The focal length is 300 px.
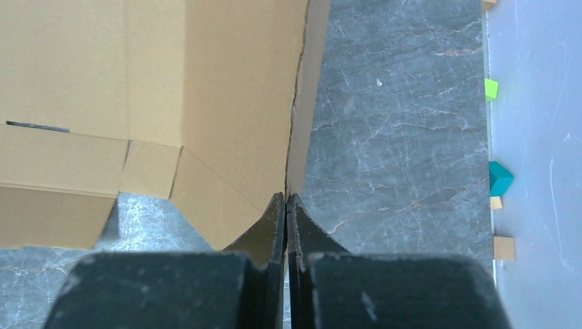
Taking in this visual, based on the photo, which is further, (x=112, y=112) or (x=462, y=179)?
(x=462, y=179)

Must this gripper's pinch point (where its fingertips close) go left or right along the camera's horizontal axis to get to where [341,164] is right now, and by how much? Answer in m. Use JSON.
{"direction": "right", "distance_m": 0.063}

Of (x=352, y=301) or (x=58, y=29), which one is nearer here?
(x=352, y=301)

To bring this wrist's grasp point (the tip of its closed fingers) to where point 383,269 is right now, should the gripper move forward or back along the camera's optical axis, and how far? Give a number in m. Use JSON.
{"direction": "back", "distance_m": 0.117}

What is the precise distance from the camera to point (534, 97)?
369 mm

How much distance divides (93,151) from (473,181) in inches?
17.53

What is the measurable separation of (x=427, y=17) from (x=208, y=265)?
45.8cm

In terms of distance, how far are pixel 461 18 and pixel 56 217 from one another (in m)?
0.542

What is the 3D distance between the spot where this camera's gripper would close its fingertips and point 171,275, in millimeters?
118

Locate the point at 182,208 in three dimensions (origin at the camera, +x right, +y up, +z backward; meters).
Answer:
(-0.118, -0.048, -0.327)

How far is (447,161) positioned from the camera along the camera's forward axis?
0.369 metres

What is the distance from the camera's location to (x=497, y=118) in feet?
1.387

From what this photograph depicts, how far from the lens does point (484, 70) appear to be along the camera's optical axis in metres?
0.416

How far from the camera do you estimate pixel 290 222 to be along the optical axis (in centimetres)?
10.3

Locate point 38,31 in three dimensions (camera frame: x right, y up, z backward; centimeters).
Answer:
(-25.2, 13.5, -29.4)

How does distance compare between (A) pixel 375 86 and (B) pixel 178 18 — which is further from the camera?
(A) pixel 375 86

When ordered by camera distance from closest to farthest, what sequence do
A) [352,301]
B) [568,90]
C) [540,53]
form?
[352,301] → [568,90] → [540,53]

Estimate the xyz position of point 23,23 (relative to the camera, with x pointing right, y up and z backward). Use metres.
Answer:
(-0.263, 0.141, -0.292)

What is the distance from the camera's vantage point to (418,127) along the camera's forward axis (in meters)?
0.370

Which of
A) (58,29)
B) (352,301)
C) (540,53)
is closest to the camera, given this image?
(352,301)

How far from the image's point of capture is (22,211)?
0.949 ft

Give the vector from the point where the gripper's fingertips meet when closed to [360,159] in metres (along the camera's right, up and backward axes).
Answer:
(0.087, 0.024, -0.205)

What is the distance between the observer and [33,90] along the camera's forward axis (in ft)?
0.985

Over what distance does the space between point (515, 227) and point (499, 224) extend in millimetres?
22

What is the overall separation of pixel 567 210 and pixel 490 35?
268 millimetres

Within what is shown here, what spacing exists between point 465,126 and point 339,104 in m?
0.169

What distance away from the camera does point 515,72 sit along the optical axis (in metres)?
0.397
